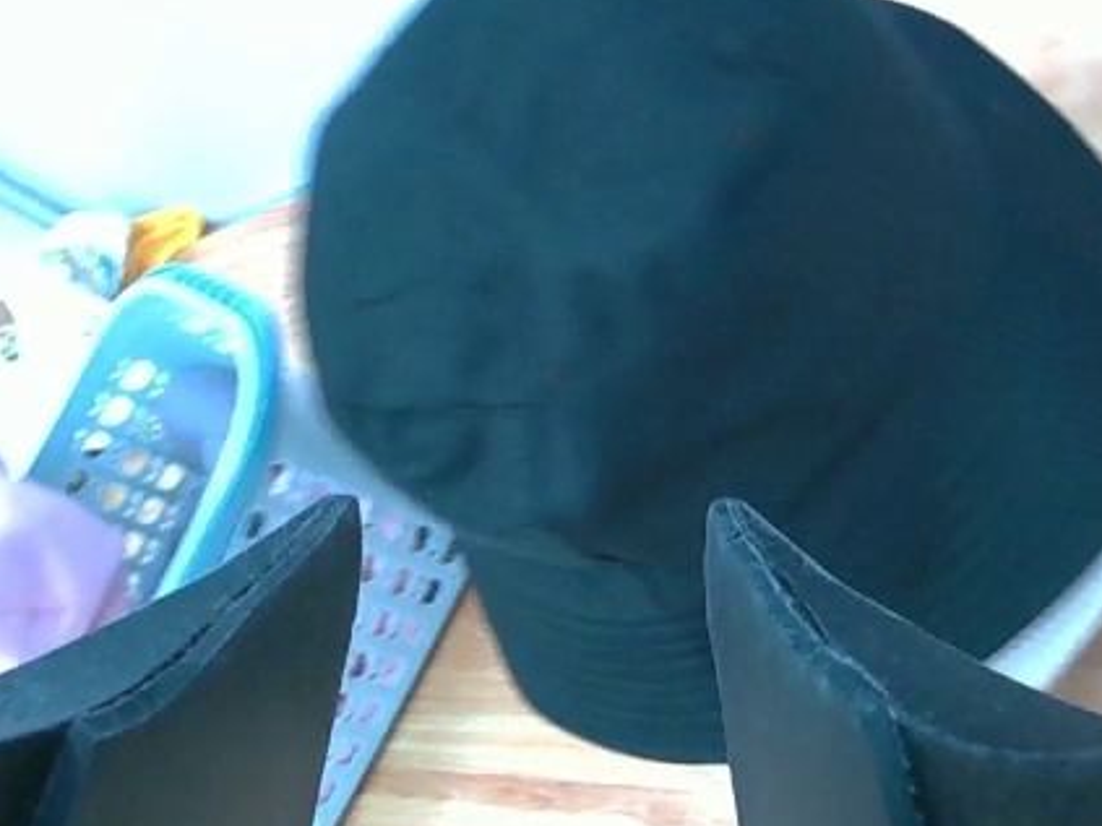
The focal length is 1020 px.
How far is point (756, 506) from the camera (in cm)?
24.1
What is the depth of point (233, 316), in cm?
43.9
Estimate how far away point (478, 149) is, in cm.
22.1
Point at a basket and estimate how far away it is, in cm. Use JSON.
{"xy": [178, 428], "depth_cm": 55.7}
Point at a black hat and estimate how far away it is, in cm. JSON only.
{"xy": [738, 272], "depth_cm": 20.3}
